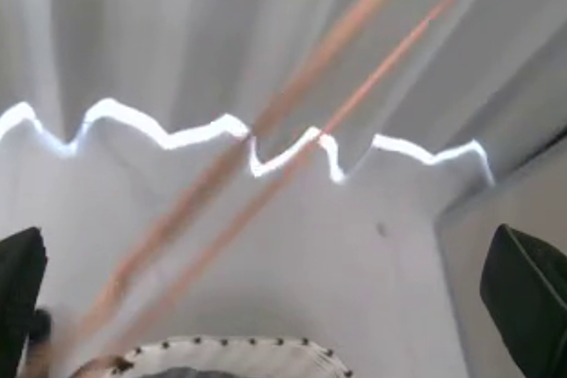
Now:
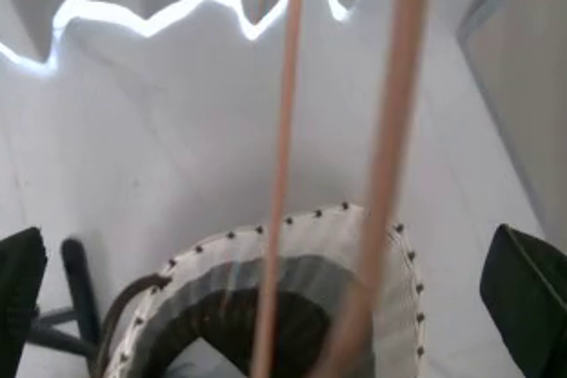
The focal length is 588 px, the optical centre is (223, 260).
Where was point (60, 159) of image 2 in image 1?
[55, 231]
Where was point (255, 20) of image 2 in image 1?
[263, 161]
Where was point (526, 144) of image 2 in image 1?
[476, 334]
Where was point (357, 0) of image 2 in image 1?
[354, 169]
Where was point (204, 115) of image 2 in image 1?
[197, 230]
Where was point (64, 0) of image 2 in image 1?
[101, 99]
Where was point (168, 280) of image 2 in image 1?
[129, 366]
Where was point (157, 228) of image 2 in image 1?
[125, 319]
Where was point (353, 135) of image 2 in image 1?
[326, 284]
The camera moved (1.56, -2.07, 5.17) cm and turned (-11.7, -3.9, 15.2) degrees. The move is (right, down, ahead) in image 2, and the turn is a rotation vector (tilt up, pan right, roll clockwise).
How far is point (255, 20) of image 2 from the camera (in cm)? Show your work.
Match in image 1: (263, 161)
Lens distortion: small
Without the rotation = (263, 161) rotated by (11.7, 3.9, -15.2) degrees = (261, 18)
Shift in x = 261 − 255 = 6 px, too small to triangulate
Depth ≈ 114.3 cm
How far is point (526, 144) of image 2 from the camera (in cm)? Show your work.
Match in image 1: (476, 334)
Lens distortion: small
Without the rotation = (476, 334) rotated by (11.7, 3.9, -15.2) degrees = (522, 138)
Shift in y = 138 − 144 = -6 px, too small to triangulate
Depth ≈ 111.8 cm
